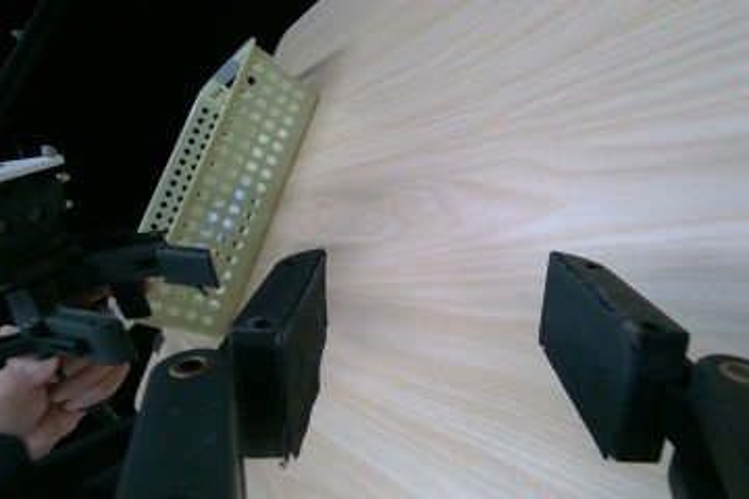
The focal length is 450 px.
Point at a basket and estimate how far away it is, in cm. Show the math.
Location: (231, 177)
Edges: (166, 328), (269, 55)
Size in the image = sqrt((269 - 166)^2 + (328 - 55)^2) = 292 px
Actual size: about 27.2 cm
Distance = focal length * actual size / size in the image = 450 * 27.2 / 292 = 41.9 cm
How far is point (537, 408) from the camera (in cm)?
16.2
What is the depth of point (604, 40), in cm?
20.2
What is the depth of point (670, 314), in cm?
14.0
